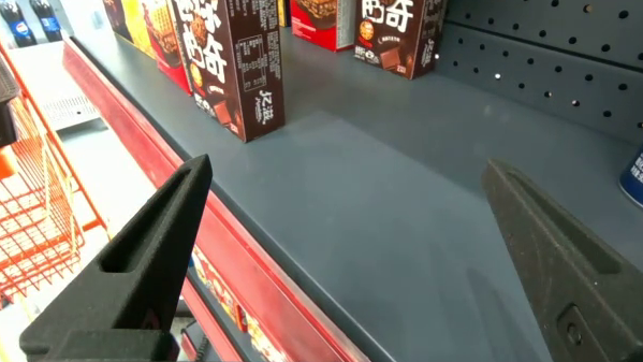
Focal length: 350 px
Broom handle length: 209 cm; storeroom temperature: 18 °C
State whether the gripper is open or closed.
Open
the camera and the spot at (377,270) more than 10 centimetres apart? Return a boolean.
true
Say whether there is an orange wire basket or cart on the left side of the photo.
Yes, there is.
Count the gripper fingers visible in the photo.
There are two gripper fingers.
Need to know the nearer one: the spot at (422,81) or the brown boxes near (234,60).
the brown boxes near (234,60)
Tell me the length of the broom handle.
209 cm
